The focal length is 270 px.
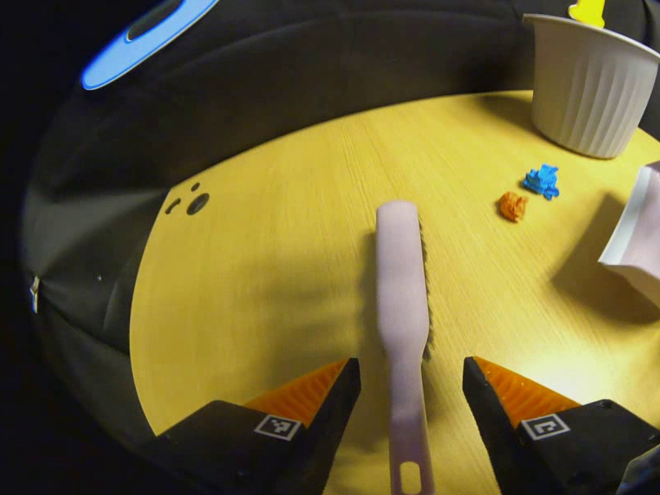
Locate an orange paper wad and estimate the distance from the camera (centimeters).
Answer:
(512, 206), 19.7 centimeters

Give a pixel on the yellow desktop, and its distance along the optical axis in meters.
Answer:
[276, 272], 0.263 meters

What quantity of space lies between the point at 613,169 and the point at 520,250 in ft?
0.837

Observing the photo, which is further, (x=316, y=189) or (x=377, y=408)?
(x=316, y=189)

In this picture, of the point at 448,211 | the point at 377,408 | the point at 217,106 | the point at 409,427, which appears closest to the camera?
the point at 409,427

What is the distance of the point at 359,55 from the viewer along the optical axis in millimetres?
289

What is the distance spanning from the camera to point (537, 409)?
5.6cm

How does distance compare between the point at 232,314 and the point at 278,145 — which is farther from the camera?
the point at 278,145

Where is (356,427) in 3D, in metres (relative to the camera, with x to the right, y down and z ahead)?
(0.007, 0.157, 0.157)

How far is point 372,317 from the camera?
0.670 ft

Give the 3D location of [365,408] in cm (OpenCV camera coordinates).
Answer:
(1.7, 13.9, 16.4)

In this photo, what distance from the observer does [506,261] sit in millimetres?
187

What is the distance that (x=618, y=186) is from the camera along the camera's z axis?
0.551 feet

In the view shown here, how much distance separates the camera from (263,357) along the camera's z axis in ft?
0.713

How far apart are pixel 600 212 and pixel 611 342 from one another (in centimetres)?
16.9

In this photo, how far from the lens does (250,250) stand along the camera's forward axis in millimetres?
293

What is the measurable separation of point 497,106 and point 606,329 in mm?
430

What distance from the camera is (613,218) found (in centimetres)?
15.4

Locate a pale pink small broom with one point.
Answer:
(403, 272)

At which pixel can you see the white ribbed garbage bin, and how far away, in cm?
[589, 85], 12.6 cm

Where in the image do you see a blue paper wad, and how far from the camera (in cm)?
(542, 181), 19.5 cm

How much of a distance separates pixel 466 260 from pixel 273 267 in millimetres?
188
